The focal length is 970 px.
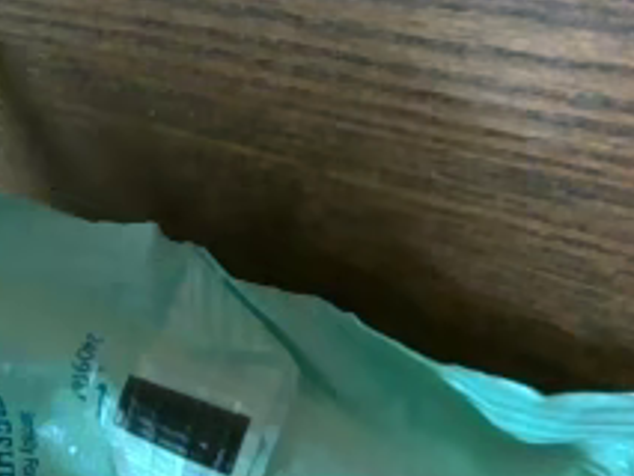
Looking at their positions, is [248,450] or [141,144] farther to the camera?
[141,144]

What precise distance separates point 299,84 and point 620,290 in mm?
33

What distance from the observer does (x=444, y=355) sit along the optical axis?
0.096m

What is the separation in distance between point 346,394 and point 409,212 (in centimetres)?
1.9

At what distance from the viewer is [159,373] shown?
8.4cm

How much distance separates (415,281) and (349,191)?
0.010 metres

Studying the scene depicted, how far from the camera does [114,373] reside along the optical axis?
8.5cm

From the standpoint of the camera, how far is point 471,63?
3.26 inches

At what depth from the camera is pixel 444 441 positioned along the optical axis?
82 millimetres

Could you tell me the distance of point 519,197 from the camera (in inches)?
3.37

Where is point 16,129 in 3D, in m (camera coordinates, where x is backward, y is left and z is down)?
(-0.116, 0.037, -0.014)

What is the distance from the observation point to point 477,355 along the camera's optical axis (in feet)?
0.309

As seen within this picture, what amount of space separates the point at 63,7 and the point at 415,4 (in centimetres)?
4.1

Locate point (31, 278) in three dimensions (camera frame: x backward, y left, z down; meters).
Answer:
(-0.087, 0.027, 0.004)

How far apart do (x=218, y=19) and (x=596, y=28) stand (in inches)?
1.38

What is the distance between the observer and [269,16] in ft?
0.298

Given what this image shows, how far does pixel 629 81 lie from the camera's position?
7.7cm

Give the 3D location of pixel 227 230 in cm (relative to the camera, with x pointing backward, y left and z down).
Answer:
(-10.4, 1.0, -0.1)

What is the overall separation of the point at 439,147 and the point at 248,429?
3.0cm

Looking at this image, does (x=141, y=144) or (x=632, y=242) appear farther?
(x=141, y=144)
